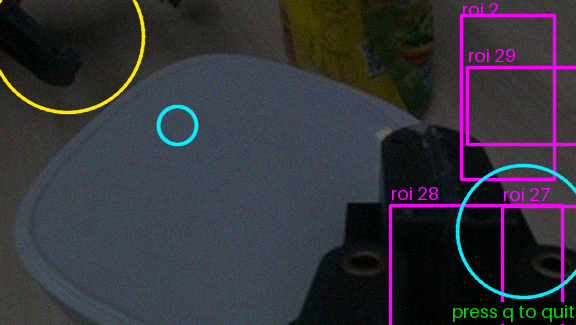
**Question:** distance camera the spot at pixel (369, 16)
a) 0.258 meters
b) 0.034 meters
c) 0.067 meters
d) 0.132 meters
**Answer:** a

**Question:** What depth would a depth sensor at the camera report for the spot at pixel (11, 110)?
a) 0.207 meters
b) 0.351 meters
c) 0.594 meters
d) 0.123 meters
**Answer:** b

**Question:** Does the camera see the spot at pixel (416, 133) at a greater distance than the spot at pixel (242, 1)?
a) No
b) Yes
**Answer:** a

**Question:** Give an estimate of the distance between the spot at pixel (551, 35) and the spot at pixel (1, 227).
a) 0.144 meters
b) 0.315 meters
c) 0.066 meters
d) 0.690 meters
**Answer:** b

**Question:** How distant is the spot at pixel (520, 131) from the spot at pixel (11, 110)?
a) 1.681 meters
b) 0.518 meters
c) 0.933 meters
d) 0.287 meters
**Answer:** d

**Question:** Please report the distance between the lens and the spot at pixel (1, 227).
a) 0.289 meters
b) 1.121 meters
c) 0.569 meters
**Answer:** a

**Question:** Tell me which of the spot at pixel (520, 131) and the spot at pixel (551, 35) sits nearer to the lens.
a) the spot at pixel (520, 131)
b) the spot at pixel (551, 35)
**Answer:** a

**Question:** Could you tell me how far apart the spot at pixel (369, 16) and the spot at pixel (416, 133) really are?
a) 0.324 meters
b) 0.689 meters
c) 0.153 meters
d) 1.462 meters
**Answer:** c

